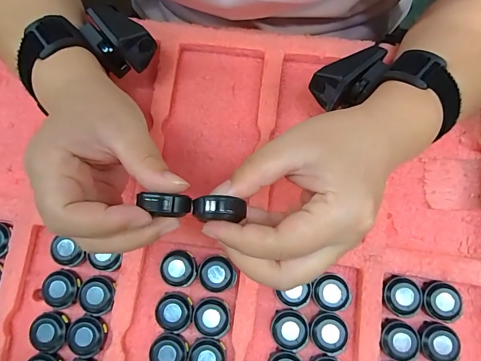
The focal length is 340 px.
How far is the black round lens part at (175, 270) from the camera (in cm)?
28.1
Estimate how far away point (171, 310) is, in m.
0.271
